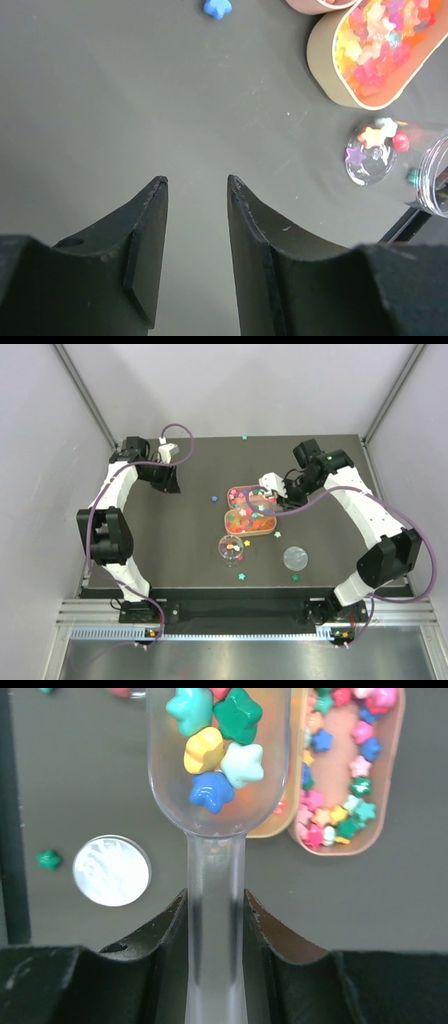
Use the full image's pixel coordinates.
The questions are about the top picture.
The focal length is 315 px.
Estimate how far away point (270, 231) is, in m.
0.083
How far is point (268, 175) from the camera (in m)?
0.326
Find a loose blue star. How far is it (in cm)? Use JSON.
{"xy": [217, 3], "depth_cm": 26.0}
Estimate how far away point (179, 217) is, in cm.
30.1
